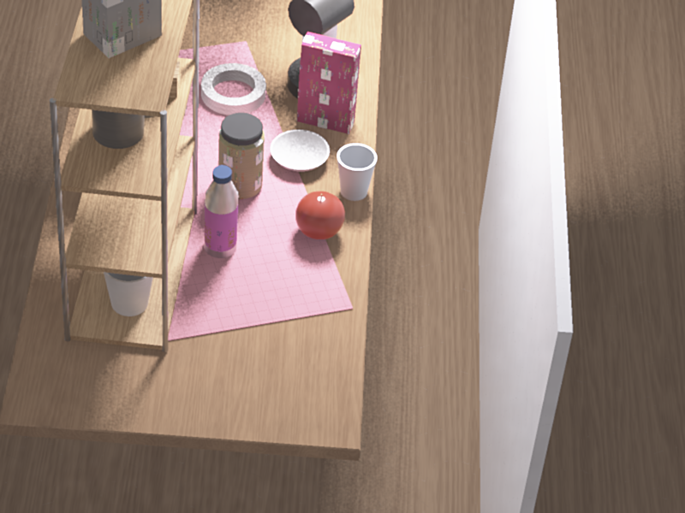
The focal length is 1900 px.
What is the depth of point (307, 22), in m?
3.228
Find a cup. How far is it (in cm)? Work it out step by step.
Location: (355, 170)
Edges: (357, 144), (357, 200)
Span in pixels = 200 - 144 = 56 px
Physical span ~ 9.4 cm
Distance = focal length * physical span / span in pixels = 1900 * 9.4 / 56 = 318.9 cm
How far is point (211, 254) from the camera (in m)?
3.060
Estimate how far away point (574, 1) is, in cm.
461.0
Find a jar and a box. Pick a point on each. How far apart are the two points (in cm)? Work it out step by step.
Jar: pixel (242, 152), depth ~ 307.7 cm
Box: pixel (328, 82), depth ~ 322.4 cm
Difference across the image ~ 18.7 cm
Depth difference = 322.4 - 307.7 = 14.7 cm
Total distance = sqrt(difference across the image**2 + depth difference**2) = sqrt(18.7**2 + 14.7**2) = 23.8 cm
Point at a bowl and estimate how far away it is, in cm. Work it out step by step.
Location: (300, 150)
Edges: (271, 150), (329, 150)
Span in pixels = 329 - 271 = 58 px
Physical span ~ 9.9 cm
Distance = focal length * physical span / span in pixels = 1900 * 9.9 / 58 = 324.3 cm
